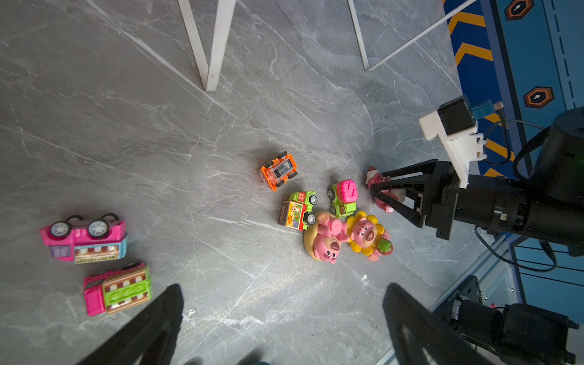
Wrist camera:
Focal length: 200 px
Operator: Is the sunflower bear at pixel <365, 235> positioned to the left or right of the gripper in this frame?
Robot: right
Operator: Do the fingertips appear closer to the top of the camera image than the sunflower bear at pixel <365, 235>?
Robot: no
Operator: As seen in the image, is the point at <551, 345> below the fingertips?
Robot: yes
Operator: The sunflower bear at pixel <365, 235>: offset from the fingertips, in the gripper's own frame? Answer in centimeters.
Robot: right 11.9 centimeters, down 11.2 centimeters and forward 16.7 centimeters
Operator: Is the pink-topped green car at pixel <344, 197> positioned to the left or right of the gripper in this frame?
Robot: right
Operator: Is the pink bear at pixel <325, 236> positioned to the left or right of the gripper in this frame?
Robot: right
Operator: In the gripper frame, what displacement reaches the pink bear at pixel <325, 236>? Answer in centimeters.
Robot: right 5.4 centimeters, down 8.9 centimeters and forward 13.7 centimeters
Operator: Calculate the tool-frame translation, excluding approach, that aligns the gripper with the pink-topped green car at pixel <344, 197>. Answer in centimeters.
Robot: right 8.4 centimeters and down 5.8 centimeters
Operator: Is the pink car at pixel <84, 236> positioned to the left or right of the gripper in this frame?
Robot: left
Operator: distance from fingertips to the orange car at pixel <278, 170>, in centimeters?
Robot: 15.6 centimeters
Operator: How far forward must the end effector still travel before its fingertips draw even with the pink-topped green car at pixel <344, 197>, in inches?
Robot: 6.9 inches
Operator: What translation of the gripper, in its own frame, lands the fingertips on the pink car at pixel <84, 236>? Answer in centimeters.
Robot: left 15.6 centimeters, down 2.2 centimeters and forward 6.5 centimeters
